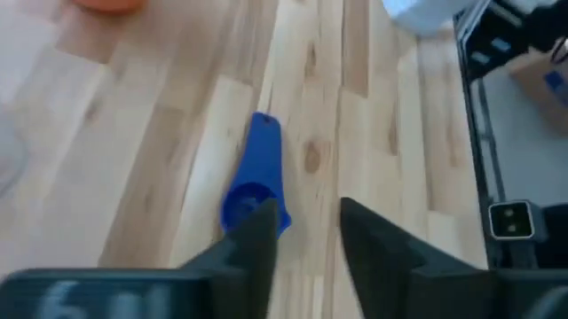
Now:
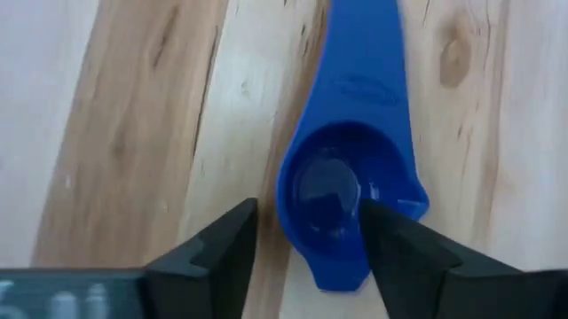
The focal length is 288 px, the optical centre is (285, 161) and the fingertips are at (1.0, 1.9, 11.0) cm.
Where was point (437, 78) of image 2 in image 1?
[304, 168]
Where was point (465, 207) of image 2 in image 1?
[320, 229]
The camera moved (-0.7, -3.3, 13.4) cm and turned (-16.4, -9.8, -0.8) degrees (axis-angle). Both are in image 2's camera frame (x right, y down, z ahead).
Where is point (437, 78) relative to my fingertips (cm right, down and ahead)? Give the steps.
Same point in image 1: (304, 168)
Lens distortion: small
With the camera's turn undone = (304, 168) rotated by (16.4, 9.8, 0.8) degrees = (357, 83)
Disparity in x = 357 - 437 = -80 px
Pixels from centre = 357 - 285 = 72 px
Depth = (focal length · move right - pixels from centre · move ahead) / disparity = (288 · (-0.7) - 72 · 13.4) / (-80) = (-201.6 - 964.8) / (-80) = -1166.4 / (-80) = 14.6 cm
Right of the camera = (x - centre x) · depth / focal length = (437 - 285) · 14.6 / 288 = 7.7 cm
Down from the camera = (y - centre y) · depth / focal length = (78 - 161) · 14.6 / 288 = -4.2 cm
Offset = (right, down, depth) - fingertips = (7.7, -4.2, 14.6) - (1.0, 1.9, 11.0) = (6.7, -6.1, 3.6) cm
Between the fingers? no
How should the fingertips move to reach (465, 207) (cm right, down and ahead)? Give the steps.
Same point in image 1: (320, 229)
Lens distortion: small
With the camera's turn undone = (320, 229) rotated by (16.4, 9.8, 0.8) degrees = (370, 147)
Disparity in x = 370 - 465 = -95 px
Pixels from centre = 370 - 285 = 85 px
Depth = (focal length · move right - pixels from centre · move ahead) / disparity = (288 · (-0.7) - 85 · 13.4) / (-95) = (-201.6 - 1139) / (-95) = -1340.6 / (-95) = 14.1 cm
Right of the camera = (x - centre x) · depth / focal length = (465 - 285) · 14.1 / 288 = 8.8 cm
Down from the camera = (y - centre y) · depth / focal length = (207 - 161) · 14.1 / 288 = 2.3 cm
Offset = (right, down, depth) - fingertips = (8.8, 2.3, 14.1) - (1.0, 1.9, 11.0) = (7.8, 0.4, 3.1) cm
Between the fingers? no
